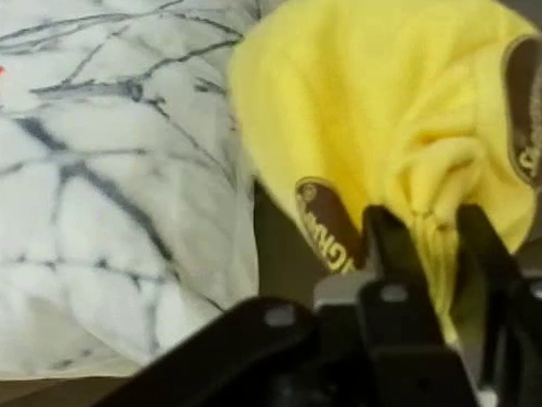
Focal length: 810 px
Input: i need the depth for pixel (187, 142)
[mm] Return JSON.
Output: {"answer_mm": 530}
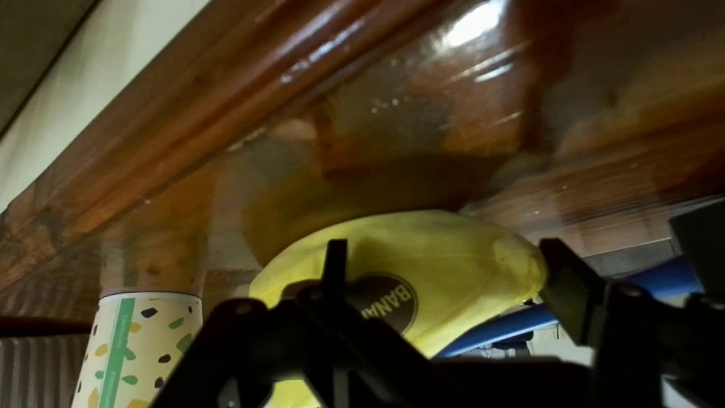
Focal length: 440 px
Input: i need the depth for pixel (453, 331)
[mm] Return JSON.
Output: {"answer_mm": 161}
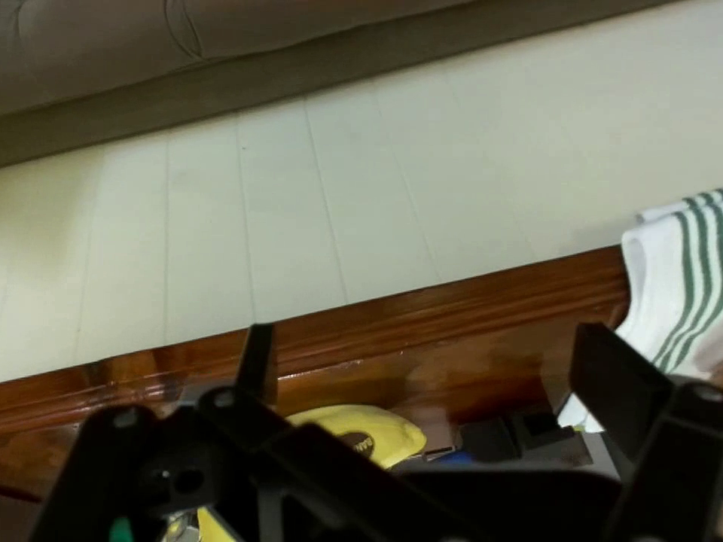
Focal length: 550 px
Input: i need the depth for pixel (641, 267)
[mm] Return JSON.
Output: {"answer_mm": 356}
